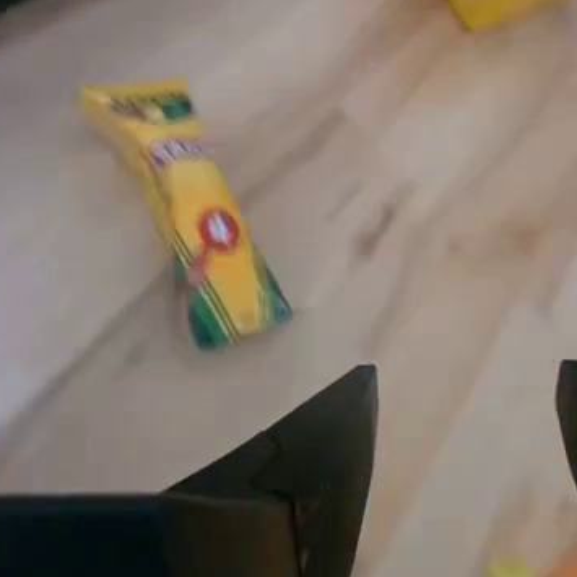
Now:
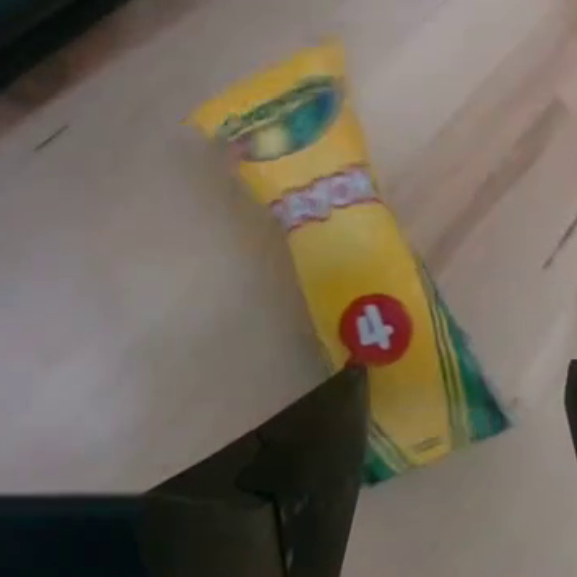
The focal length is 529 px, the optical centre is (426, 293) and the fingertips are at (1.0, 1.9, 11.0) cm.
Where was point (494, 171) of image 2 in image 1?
[291, 150]
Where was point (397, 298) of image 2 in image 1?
[231, 215]
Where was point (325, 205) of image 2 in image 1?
[180, 155]
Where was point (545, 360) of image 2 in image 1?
[325, 281]
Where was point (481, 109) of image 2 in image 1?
[284, 109]
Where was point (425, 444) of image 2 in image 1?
[245, 316]
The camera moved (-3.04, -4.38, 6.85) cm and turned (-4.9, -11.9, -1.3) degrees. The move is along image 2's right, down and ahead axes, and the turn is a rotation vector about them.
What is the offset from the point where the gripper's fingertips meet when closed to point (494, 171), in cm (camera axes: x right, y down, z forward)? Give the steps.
Same point in image 1: (291, 150)
Lens distortion: small
Corrected for the turn = (291, 150) rotated by (4.9, 11.9, 1.3) degrees = (405, 103)
Parallax in x = 405 - 494 = -89 px
Pixels from centre = 405 - 426 = -21 px
Depth = (focal length * move right - pixels from centre * move ahead) / parallax = (529 * (-3.04) - (-21) * 6.85) / (-89) = (-1608.16 - (-143.85)) / (-89) = -1464.31 / (-89) = 16.5 cm
Right of the camera = (x - centre x) * depth / focal length = (494 - 426) * 16.5 / 529 = 2.1 cm
Down from the camera = (y - centre y) * depth / focal length = (171 - 293) * 16.5 / 529 = -3.8 cm
From the fingertips = (right, down, depth) - fingertips = (2.1, -3.8, 16.5) - (1.0, 1.9, 11.0) = (1.1, -5.7, 5.5) cm
Between the fingers? no
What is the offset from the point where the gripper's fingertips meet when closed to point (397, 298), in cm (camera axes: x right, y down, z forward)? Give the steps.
Same point in image 1: (231, 215)
Lens distortion: small
Corrected for the turn = (231, 215) rotated by (4.9, 11.9, 1.3) degrees = (349, 170)
Parallax in y = 170 - 298 = -128 px
Pixels from centre = 170 - 293 = -123 px
Depth = (focal length * move down - pixels from centre * move ahead) / parallax = (529 * (-4.38) - (-123) * 6.85) / (-128) = (-2317.02 - (-842.55)) / (-128) = -1474.47 / (-128) = 11.5 cm
Right of the camera = (x - centre x) * depth / focal length = (397 - 426) * 11.5 / 529 = -0.6 cm
Down from the camera = (y - centre y) * depth / focal length = (298 - 293) * 11.5 / 529 = 0.1 cm
From the fingertips = (right, down, depth) - fingertips = (-0.6, 0.1, 11.5) - (1.0, 1.9, 11.0) = (-1.6, -1.8, 0.5) cm
Between the fingers? maybe
